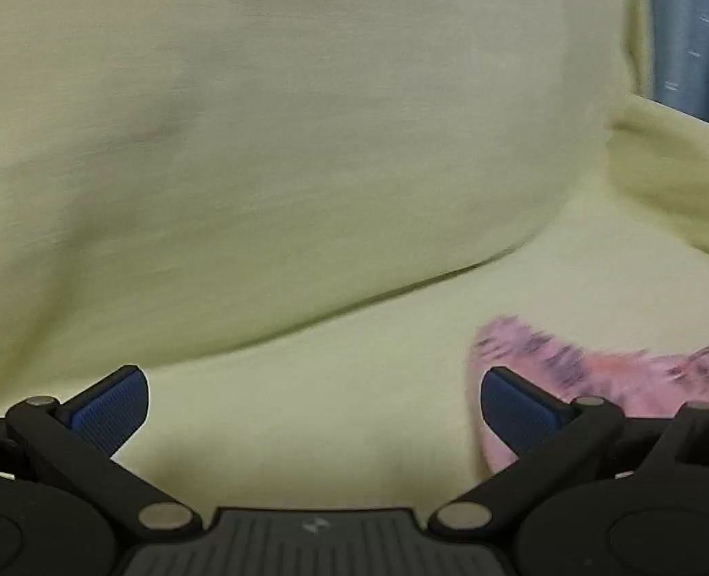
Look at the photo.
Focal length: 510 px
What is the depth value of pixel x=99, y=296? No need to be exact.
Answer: I'd say 0.24 m.
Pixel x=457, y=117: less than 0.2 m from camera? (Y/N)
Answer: N
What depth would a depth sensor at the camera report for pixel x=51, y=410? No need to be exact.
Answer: Its depth is about 0.09 m.
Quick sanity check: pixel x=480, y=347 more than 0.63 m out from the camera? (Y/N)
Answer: N
